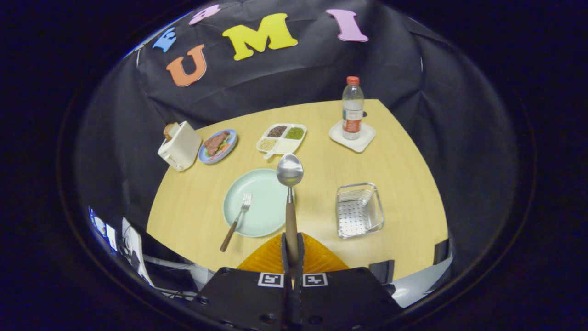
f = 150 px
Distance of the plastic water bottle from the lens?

0.333m

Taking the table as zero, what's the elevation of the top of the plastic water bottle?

0.224m

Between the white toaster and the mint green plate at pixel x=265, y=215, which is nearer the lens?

the mint green plate

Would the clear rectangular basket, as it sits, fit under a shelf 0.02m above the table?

no

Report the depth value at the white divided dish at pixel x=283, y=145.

0.484m

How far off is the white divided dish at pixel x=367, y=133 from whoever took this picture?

0.461m

